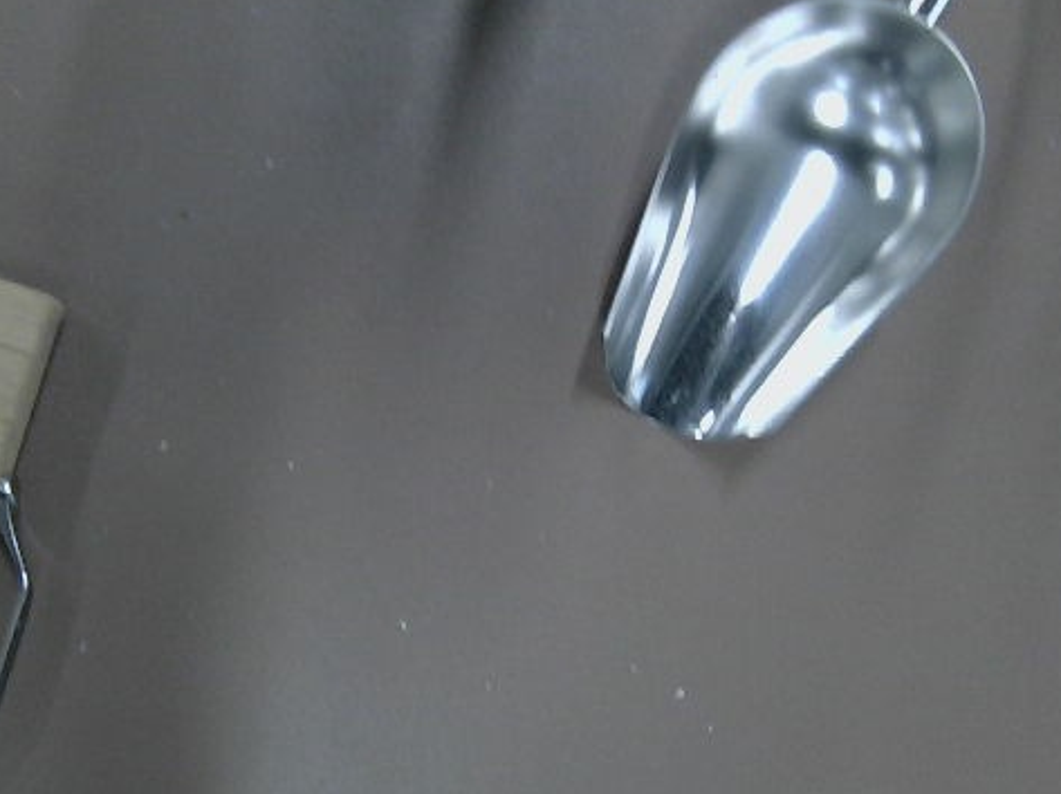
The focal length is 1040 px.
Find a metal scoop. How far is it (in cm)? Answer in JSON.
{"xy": [819, 169], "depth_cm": 33.6}
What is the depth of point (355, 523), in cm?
36.1
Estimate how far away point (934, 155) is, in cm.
33.6
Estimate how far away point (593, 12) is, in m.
0.363
